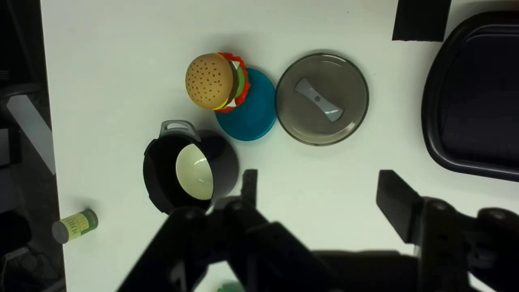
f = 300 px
Judging by the image, how wide do you think the lid is? Give it in centimeters.
Approx. 11.5 cm
Depth-wise, which is further back, the blue disc or the black tray?
The blue disc
How far from the camera would you say the lid is? Give it in centimeters.
Approx. 37.5 cm
From this vantage point, how far off is the toy burger? Give it in centimeters.
Approx. 36.3 cm
